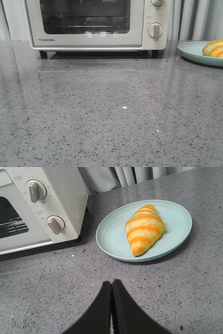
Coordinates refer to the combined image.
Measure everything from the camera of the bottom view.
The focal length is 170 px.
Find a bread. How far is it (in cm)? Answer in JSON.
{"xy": [144, 229], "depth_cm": 33.1}
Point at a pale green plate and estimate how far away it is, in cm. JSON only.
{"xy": [111, 236], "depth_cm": 40.3}
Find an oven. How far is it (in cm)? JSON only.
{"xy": [63, 188], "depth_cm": 36.0}
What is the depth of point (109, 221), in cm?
43.1
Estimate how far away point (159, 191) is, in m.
0.509
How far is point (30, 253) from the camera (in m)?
0.442
